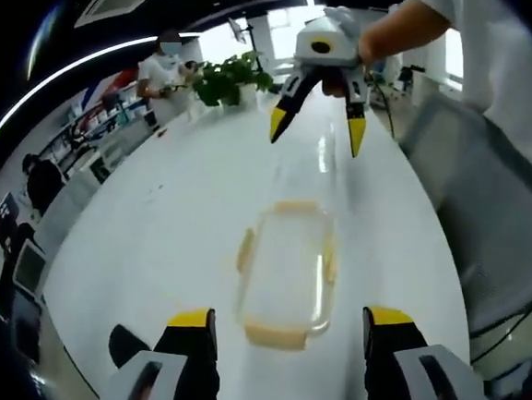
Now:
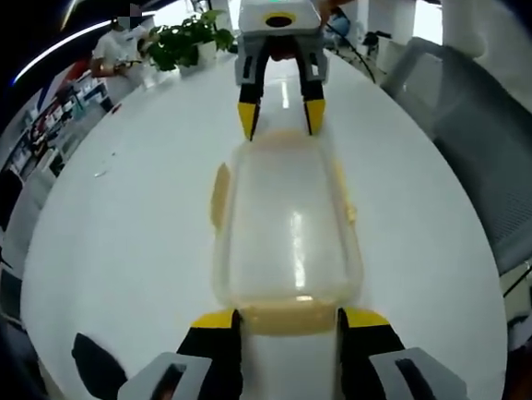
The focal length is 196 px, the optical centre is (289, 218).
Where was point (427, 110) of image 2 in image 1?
[438, 169]
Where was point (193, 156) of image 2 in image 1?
[228, 209]
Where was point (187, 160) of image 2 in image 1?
[224, 211]
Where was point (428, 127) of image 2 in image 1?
[438, 186]
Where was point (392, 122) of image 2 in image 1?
[398, 187]
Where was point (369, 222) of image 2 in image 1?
[348, 283]
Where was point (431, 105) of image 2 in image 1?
[441, 164]
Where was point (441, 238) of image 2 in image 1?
[409, 301]
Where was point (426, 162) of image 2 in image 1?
[419, 229]
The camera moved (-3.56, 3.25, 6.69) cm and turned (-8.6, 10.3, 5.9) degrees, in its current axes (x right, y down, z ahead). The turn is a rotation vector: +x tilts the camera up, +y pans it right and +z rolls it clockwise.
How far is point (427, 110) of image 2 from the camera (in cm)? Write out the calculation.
In image 1: (438, 169)
Lens distortion: too large to triangulate
Estimated depth ~ 26.5 cm
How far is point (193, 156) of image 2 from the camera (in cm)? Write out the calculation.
In image 1: (228, 209)
Lens distortion: too large to triangulate
Estimated depth ~ 22.4 cm
